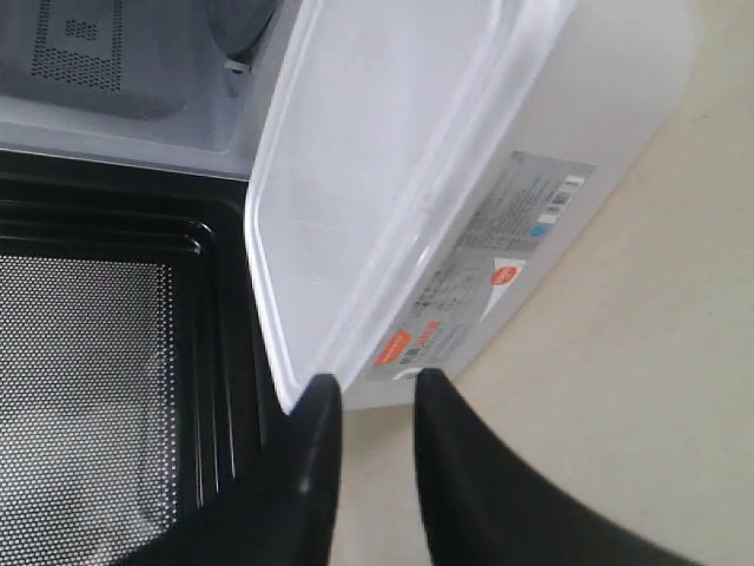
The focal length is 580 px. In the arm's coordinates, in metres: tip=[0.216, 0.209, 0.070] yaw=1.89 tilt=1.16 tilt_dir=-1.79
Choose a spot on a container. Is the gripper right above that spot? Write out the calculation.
Container: pixel (399, 153)
Where the gripper would land: (646, 401)
Gap right in the image ≈ -0.036 m
Gap up in the image ≈ 0.070 m
Image right, in the arm's axes = (cos(yaw), sin(yaw)) = (cos(1.89), sin(1.89)) = (-0.314, 0.949)
Image up, in the arm's axes = (-sin(yaw), cos(yaw)) = (-0.949, -0.314)
Move = gap right × image right + gap up × image up = -0.036 × (-0.314, 0.949) + 0.070 × (-0.949, -0.314) = (-0.055, -0.056) m
Target = tip + move = (0.216, 0.209) + (-0.055, -0.056) = (0.161, 0.153) m
Distance to move = √((-0.055)² + (-0.056)²) = 0.078 m
Lined up (within 0.02 m)? 0.078 ≥ 0.02, so no
